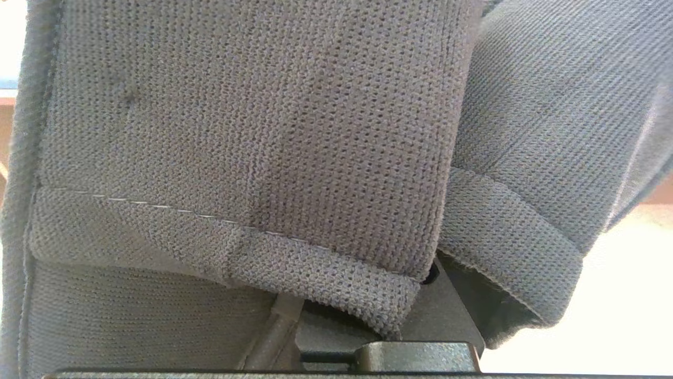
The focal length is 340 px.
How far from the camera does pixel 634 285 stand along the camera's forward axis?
858mm

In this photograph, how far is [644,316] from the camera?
797 mm

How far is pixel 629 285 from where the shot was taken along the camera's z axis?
85.8cm

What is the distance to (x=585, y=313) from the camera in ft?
2.613

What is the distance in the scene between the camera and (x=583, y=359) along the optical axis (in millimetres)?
722

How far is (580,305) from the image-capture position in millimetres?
810

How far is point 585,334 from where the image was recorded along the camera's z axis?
0.761m

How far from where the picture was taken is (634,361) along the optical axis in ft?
2.367

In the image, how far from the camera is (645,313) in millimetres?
802
